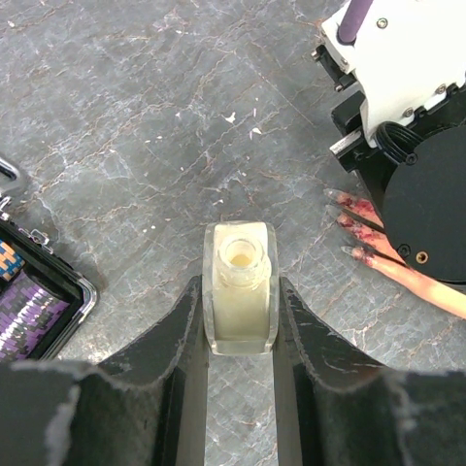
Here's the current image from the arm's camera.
Need the small pale bottle's length.
Answer:
~4.1cm
The small pale bottle less wide than 0.92cm?
Answer:
no
